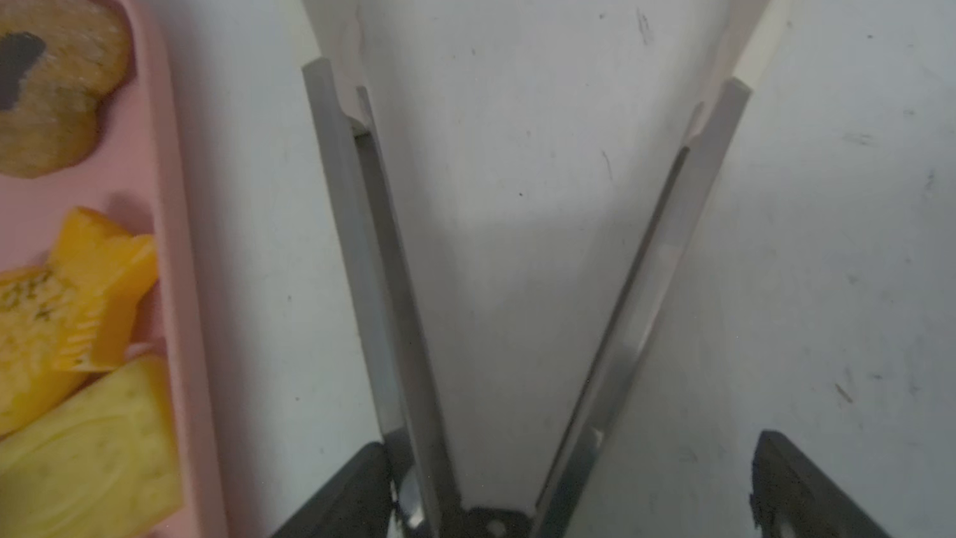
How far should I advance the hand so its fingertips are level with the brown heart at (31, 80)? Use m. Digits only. 0.057
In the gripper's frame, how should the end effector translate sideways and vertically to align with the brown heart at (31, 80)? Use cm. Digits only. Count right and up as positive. -14.4, 6.6
